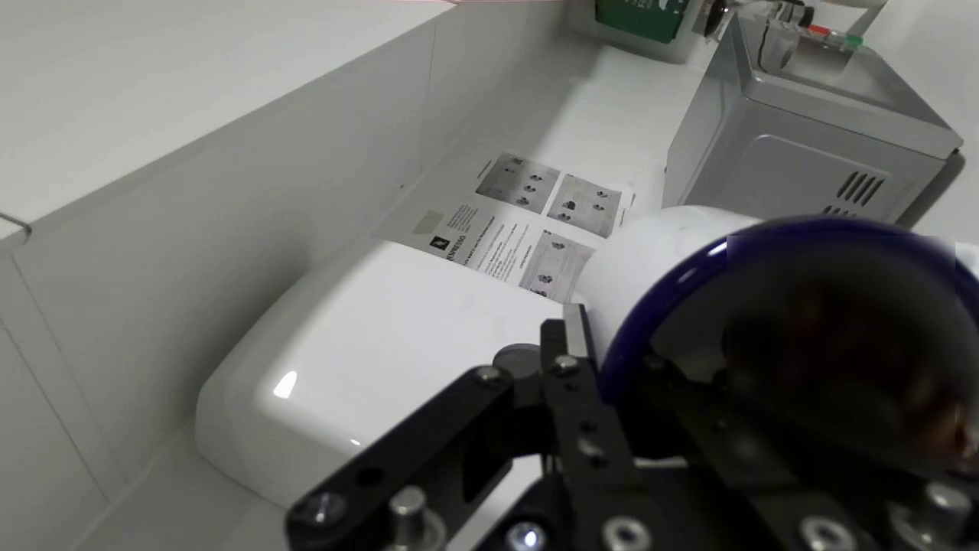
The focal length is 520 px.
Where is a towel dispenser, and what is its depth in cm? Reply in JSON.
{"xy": [382, 337], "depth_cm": 44.9}
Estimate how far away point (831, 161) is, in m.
0.629
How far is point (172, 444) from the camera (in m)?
0.469
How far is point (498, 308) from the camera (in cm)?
50.4
